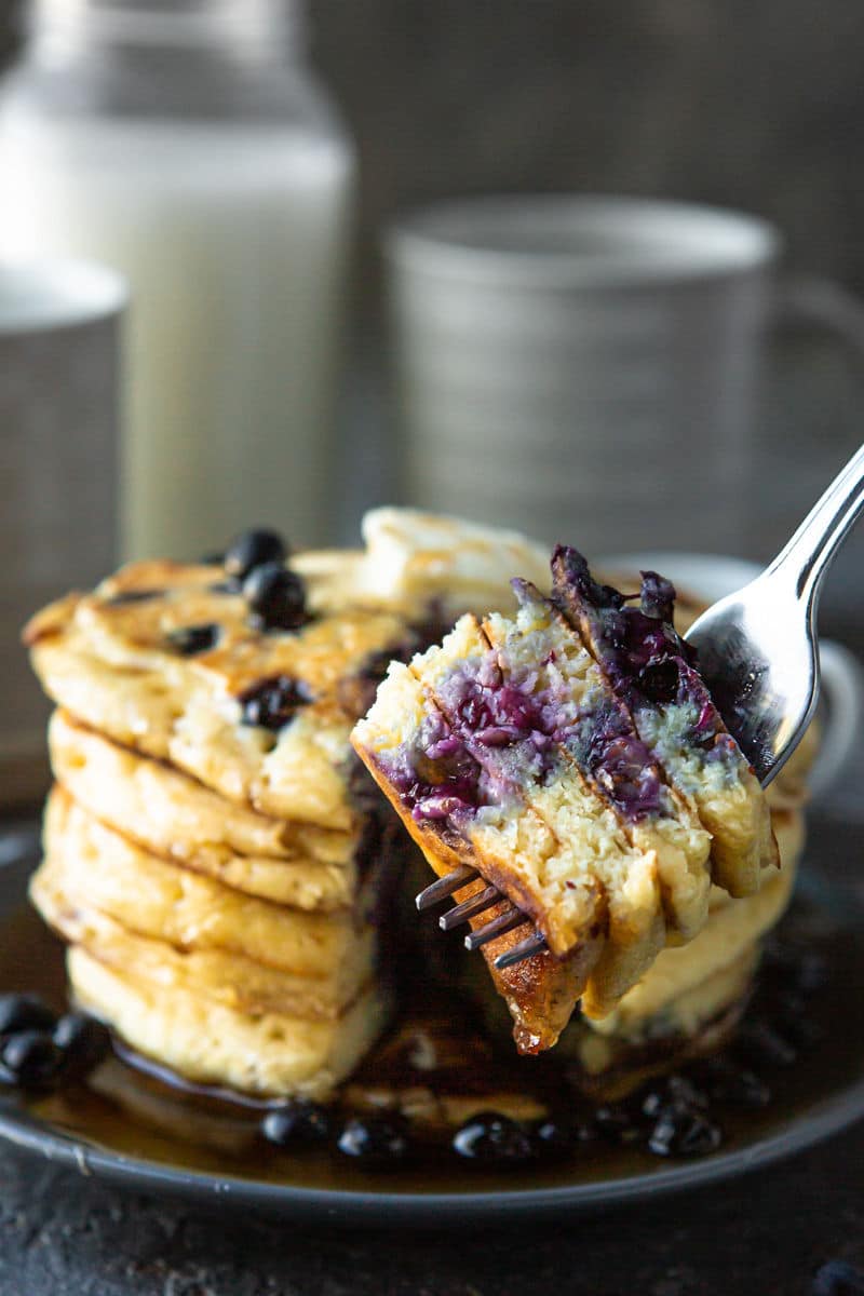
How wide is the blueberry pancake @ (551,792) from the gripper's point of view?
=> 4.6cm
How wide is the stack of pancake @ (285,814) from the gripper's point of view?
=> 11.2cm
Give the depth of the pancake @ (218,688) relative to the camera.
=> 35.8cm
